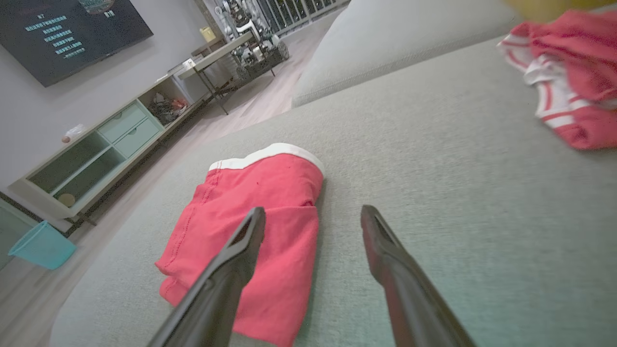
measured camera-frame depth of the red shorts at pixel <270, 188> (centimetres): 21.0
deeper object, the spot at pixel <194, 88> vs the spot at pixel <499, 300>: spot at pixel <194, 88>
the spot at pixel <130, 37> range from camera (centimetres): 224.1
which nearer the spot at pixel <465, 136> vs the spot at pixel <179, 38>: spot at pixel <465, 136>
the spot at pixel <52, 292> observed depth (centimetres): 122.5
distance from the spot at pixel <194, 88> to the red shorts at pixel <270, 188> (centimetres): 283.6
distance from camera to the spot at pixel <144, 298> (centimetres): 26.2
